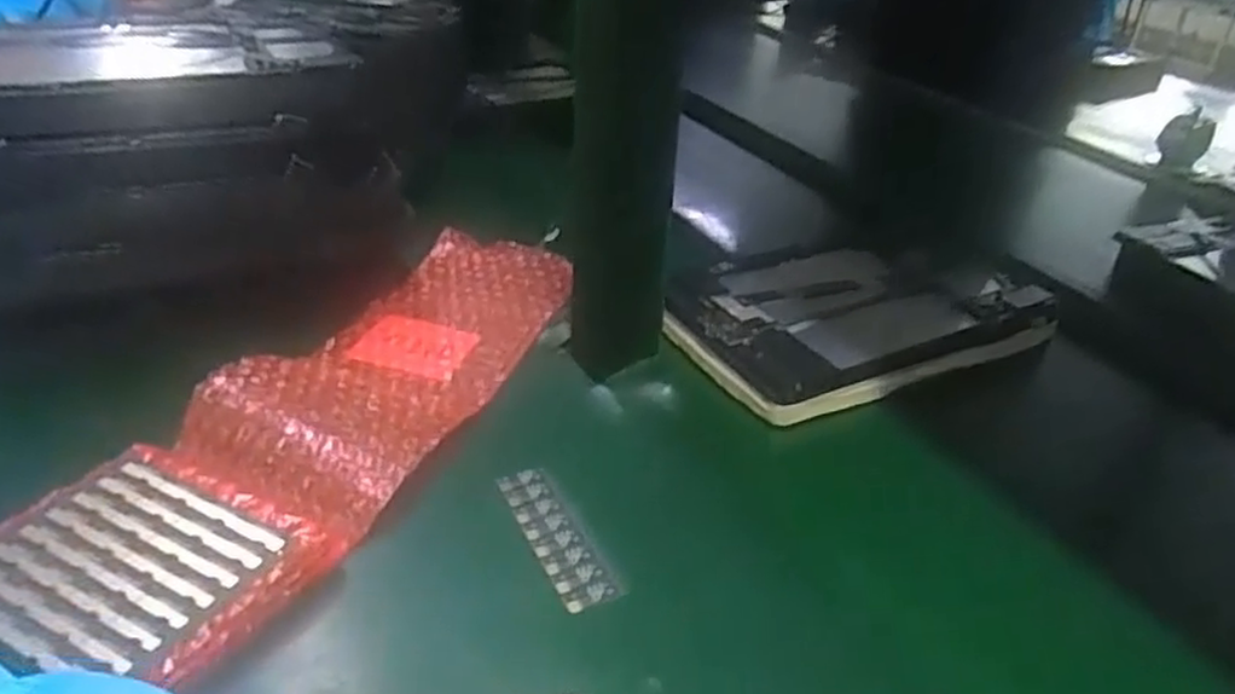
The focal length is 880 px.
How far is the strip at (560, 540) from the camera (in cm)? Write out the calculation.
Opposite edges: (521, 470), (599, 604)
Actual size: about 7.4 cm
Size in pixels = sqrt((599 - 521)^2 + (604 - 470)^2) = 155 px
Depth = focal length * actual size / size in pixels = 880 * 7.4 / 155 = 42.0 cm
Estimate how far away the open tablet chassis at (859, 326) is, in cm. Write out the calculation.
Opposite edges: (717, 385), (1048, 291)
Actual size: about 23.5 cm
Size in pixels = sqrt((1048 - 717)^2 + (385 - 291)^2) = 344 px
Depth = focal length * actual size / size in pixels = 880 * 23.5 / 344 = 60.1 cm
